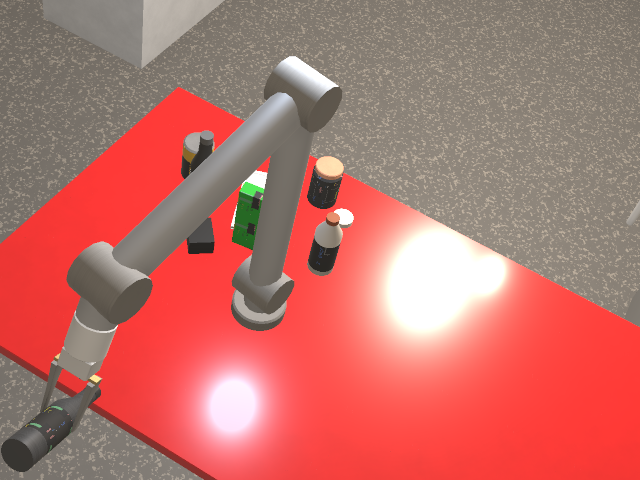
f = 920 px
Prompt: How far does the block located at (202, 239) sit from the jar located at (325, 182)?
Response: They're about 1.1 ft apart.

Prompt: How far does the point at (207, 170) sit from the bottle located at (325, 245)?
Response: They're about 2.0 ft apart.

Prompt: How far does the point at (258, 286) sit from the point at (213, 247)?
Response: They're about 0.8 ft apart.

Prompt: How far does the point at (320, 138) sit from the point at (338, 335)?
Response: They're about 5.0 ft apart.

